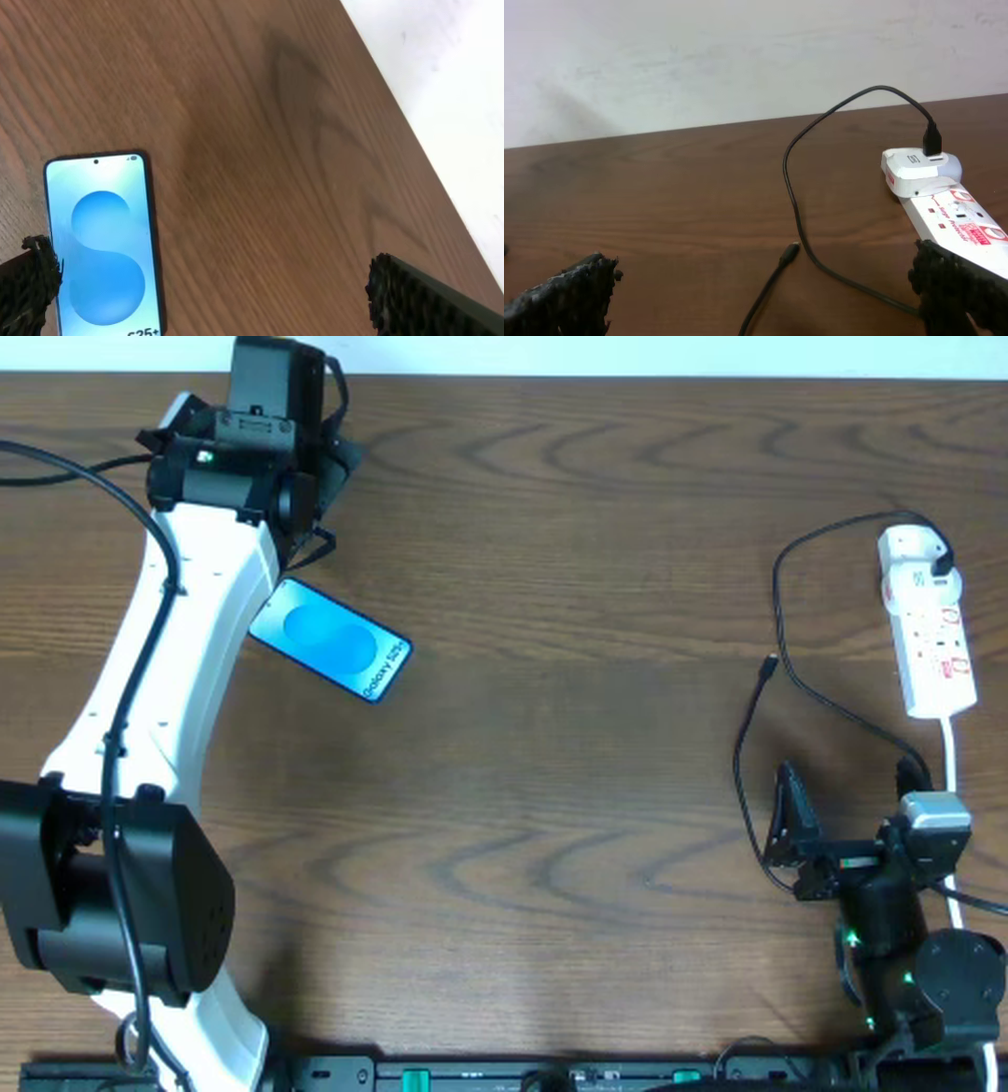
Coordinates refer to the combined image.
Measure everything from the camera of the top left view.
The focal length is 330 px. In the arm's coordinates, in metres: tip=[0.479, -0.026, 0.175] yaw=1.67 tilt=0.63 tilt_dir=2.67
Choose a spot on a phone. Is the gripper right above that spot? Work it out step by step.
Phone: at (104, 246)
Where the gripper would land: (133, 211)
Error right in the picture ≈ -0.021 m
Error up in the picture ≈ -0.025 m
Picture right, in the arm's axes = (cos(yaw), sin(yaw)) = (cos(1.67), sin(1.67)) = (-0.099, 0.995)
Picture up, in the arm's axes = (-sin(yaw), cos(yaw)) = (-0.995, -0.099)
Move = error right × picture right + error up × picture up = -0.021 × (-0.099, 0.995) + (-0.025) × (-0.995, -0.099) = (0.027, -0.018) m
Target = tip + move = (0.479, -0.026) + (0.027, -0.018) = (0.506, -0.044) m
Length of the move = √(0.027² + (-0.018)²) = 0.032 m
Lined up (within 0.02 m)? 0.032 ≥ 0.02, so no
